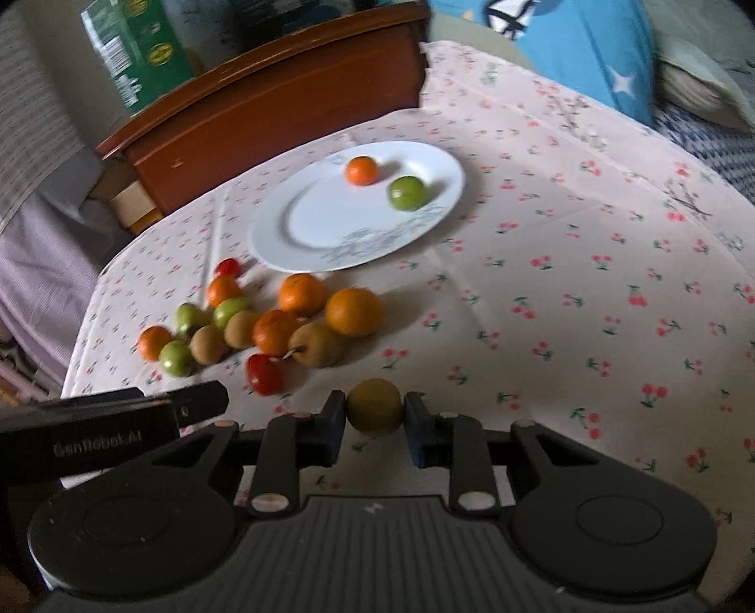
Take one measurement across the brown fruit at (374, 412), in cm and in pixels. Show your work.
Actual size ≈ 2.3 cm
Endpoints: (374, 378), (374, 434)
Apparent size = 434 - 378 = 56 px
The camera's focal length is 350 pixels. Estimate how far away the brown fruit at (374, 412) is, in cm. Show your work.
Distance from the camera = focal length · actual size / apparent size = 350 · 2.3 / 56 = 14.4 cm
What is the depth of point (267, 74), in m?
0.358
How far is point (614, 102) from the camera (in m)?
0.173
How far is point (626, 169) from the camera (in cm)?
19.4
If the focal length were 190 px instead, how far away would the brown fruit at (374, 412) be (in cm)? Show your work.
Distance from the camera = focal length · actual size / apparent size = 190 · 2.3 / 56 = 7.8 cm
